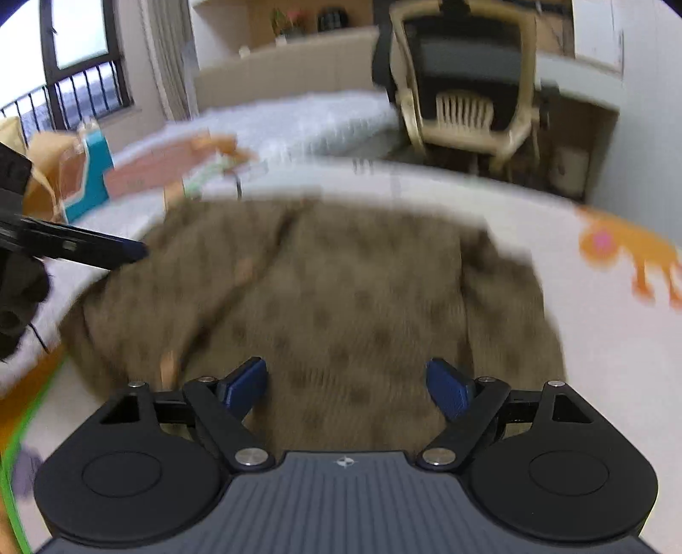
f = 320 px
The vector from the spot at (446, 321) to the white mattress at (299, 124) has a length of 813 millimetres.
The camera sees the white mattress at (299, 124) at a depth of 792 millimetres.
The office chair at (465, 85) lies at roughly 825 millimetres from the camera.
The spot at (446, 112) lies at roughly 905 millimetres from the camera.
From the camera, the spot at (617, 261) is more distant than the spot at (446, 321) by 50 millimetres.
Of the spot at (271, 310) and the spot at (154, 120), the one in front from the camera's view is the spot at (271, 310).
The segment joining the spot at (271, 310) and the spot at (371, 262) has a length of 67 millimetres.
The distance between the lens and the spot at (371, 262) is 194 millimetres.
